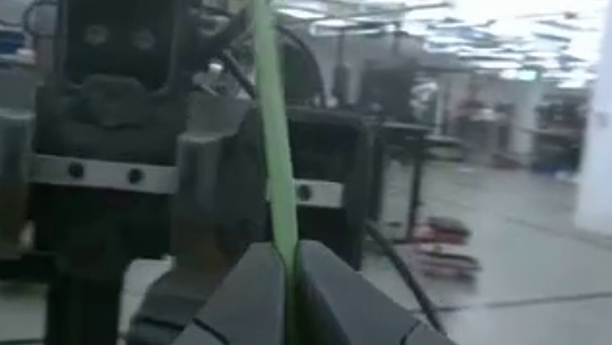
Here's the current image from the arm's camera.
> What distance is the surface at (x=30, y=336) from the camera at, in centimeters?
around 259.5 centimeters
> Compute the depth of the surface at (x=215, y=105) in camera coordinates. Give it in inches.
around 8.3 inches
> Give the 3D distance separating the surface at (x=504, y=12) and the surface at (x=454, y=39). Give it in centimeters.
around 44.5 centimeters
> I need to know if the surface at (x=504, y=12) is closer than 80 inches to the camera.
nope
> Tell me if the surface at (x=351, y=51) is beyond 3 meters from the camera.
yep
